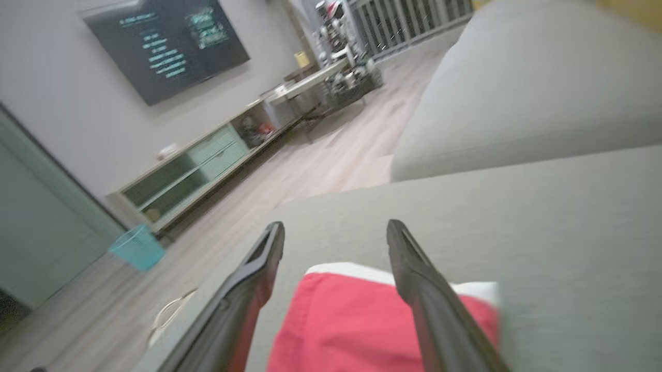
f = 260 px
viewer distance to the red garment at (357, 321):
0.194m
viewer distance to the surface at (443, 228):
0.291m
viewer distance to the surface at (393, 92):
2.482m
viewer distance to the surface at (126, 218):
1.872m
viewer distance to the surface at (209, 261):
1.386m
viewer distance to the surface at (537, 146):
0.429m
